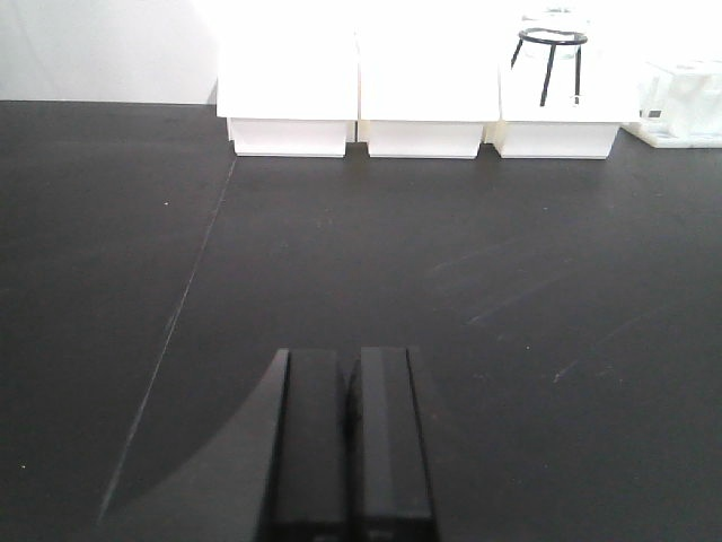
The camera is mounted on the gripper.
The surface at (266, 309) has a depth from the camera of 40.2 cm.
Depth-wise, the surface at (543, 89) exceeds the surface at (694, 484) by 38.3 cm.
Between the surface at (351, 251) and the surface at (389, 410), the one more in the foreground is the surface at (389, 410).
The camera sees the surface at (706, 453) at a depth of 30.1 cm.
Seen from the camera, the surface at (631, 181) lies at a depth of 59.4 cm.
